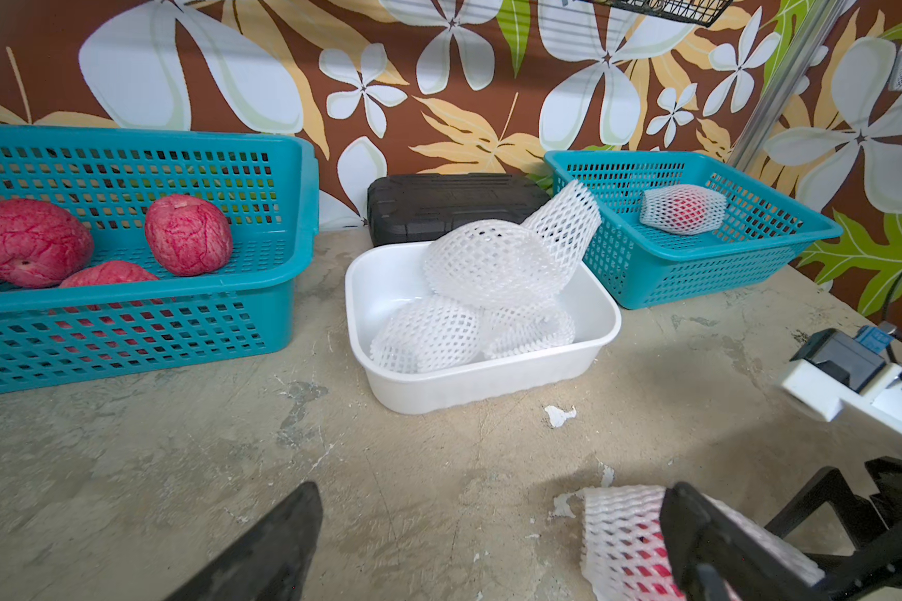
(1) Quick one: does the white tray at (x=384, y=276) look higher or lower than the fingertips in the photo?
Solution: higher
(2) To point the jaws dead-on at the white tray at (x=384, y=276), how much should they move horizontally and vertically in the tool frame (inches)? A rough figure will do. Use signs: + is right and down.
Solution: (-4, 2)
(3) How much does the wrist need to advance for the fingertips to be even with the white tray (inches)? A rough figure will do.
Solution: 11
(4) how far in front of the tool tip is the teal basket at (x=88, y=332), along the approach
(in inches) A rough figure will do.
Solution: 5
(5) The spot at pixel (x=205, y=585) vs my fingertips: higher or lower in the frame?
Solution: lower
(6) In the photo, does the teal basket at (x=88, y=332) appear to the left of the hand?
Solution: yes
